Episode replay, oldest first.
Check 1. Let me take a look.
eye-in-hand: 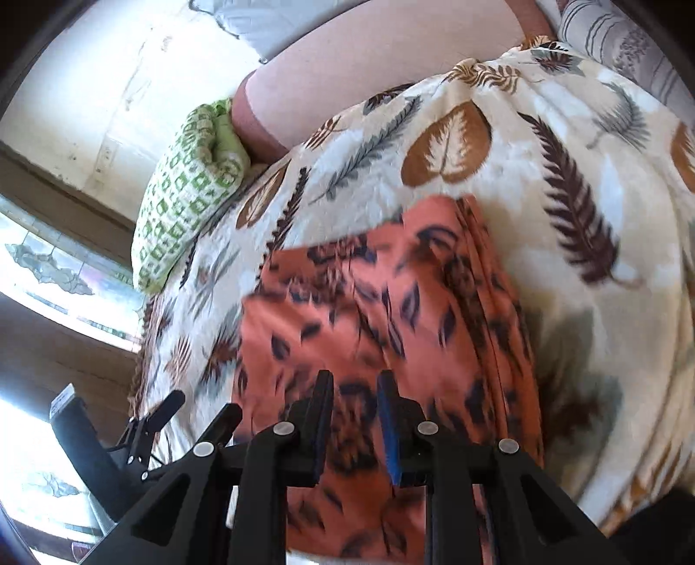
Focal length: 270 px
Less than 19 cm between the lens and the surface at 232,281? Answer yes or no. No.
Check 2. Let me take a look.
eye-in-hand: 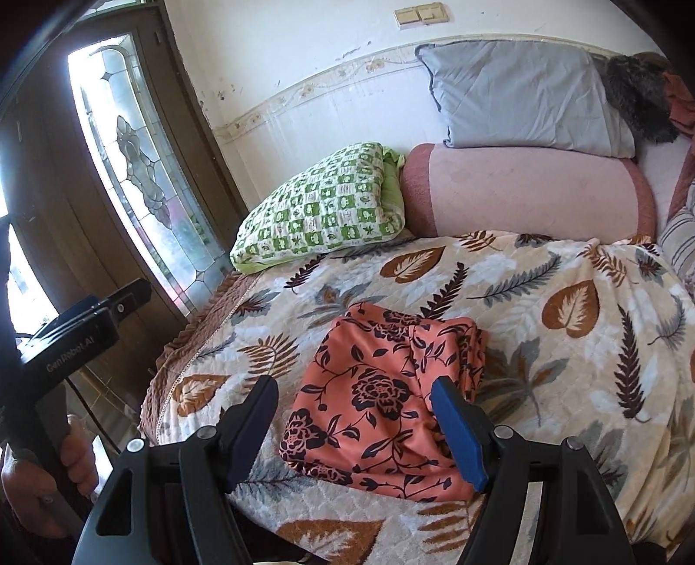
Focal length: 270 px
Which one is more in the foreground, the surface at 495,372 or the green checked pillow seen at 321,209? surface at 495,372
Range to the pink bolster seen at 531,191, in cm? 53.1
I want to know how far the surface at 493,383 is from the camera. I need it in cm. 32.5
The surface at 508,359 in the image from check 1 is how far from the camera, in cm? 12.8
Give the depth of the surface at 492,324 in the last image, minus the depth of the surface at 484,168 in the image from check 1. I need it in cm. 17.4
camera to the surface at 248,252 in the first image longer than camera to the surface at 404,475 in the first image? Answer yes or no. Yes.
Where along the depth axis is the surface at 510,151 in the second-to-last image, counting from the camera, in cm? 21.6
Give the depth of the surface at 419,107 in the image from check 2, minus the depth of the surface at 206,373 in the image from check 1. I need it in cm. 35.9
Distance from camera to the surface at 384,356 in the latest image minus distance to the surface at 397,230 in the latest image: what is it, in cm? -27.5
